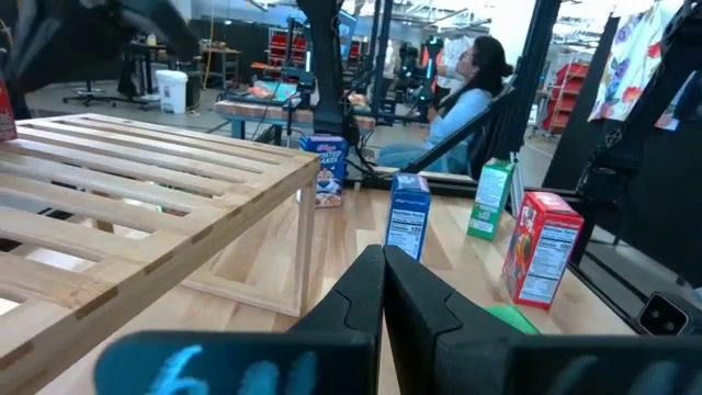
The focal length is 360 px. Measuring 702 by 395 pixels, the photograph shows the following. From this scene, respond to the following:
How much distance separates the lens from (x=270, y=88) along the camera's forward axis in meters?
2.10

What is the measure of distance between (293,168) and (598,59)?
382.1 cm

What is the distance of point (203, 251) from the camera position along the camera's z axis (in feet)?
0.56

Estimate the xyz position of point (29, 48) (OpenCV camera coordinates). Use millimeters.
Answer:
(-225, -105, 244)

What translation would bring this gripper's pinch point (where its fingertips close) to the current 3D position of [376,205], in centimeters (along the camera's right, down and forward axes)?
(3.4, -1.0, 56.4)

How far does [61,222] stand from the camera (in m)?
0.15

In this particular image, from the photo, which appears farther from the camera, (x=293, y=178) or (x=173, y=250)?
(x=293, y=178)

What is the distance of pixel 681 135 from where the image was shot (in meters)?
2.10

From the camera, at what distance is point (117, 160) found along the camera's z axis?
0.23 meters

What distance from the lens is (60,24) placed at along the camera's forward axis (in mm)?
245

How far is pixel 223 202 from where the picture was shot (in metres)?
0.19

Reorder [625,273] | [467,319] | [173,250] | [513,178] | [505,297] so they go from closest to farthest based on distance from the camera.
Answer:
[467,319]
[173,250]
[505,297]
[513,178]
[625,273]

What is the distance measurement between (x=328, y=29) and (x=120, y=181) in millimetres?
463

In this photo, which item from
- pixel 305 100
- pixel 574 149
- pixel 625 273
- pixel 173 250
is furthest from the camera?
pixel 574 149

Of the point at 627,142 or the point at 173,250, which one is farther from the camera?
the point at 627,142

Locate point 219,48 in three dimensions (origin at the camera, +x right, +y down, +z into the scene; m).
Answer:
(-1.777, -2.022, 4.693)

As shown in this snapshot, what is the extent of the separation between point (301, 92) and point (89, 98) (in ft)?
12.63

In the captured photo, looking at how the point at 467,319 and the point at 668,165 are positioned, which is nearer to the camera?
the point at 467,319

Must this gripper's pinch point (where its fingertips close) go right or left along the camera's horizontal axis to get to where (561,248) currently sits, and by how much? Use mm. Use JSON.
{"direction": "right", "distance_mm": 219}

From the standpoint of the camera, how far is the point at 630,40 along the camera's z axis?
109.04 inches

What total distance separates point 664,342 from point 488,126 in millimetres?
774

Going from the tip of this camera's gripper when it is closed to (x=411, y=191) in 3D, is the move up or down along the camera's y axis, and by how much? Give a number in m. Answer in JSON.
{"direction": "up", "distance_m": 0.030}

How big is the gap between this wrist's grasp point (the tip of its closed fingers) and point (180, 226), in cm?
10.6

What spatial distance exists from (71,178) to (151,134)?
0.12 meters

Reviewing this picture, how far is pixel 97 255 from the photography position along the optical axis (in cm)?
13.4

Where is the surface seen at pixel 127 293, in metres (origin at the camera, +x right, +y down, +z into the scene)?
(-0.082, 0.033, 0.127)

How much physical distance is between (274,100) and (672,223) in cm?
243.9
